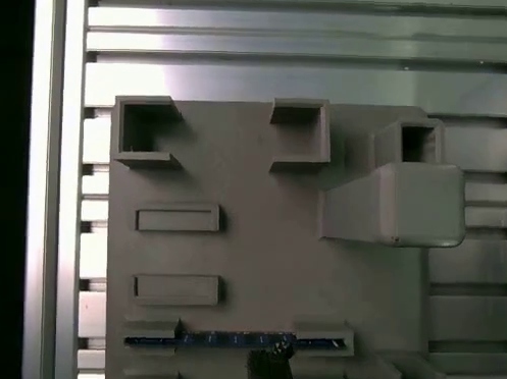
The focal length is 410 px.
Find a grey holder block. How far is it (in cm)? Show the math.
Position in the image: (405, 204)
Edge pixels: (392, 163), (392, 246)
Size in the image = 246 - 163 = 83 px
True size: about 2.8 cm
Distance = focal length * true size / size in the image = 410 * 2.8 / 83 = 13.8 cm
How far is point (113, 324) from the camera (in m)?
0.268
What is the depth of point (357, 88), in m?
0.282
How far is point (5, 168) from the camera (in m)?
1.041
